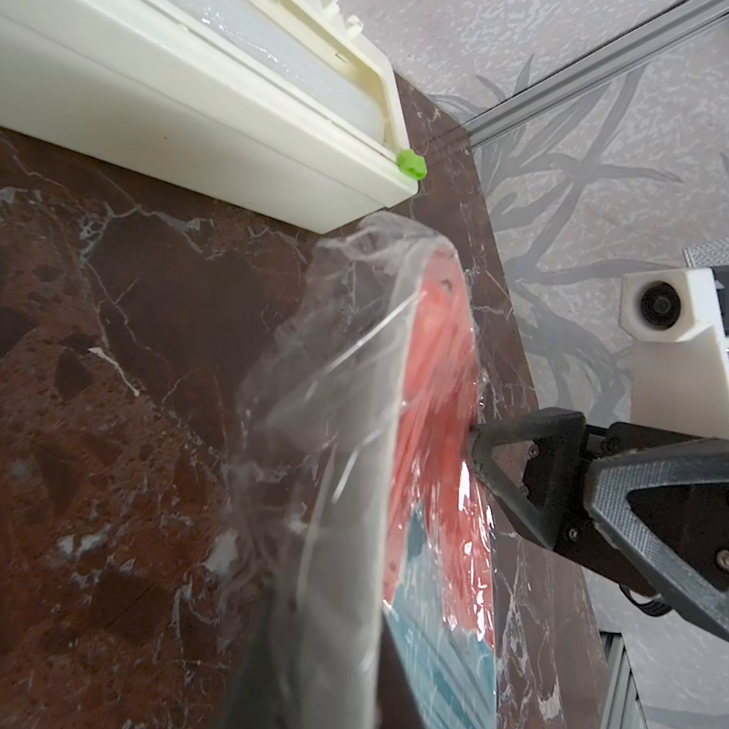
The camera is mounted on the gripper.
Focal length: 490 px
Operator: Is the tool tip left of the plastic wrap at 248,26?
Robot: no
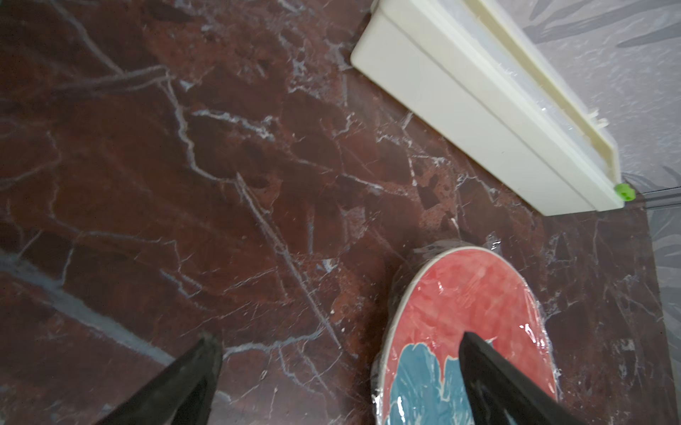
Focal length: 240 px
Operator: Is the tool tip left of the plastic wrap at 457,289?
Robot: yes
